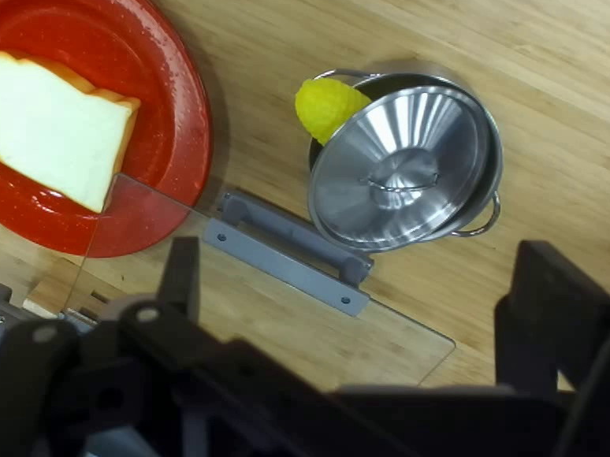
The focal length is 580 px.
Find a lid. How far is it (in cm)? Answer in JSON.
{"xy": [401, 161], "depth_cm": 35.0}
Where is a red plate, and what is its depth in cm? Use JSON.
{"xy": [30, 0], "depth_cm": 44.0}
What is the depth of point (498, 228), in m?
0.45
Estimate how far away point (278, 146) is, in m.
0.45
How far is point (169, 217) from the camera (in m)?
0.48
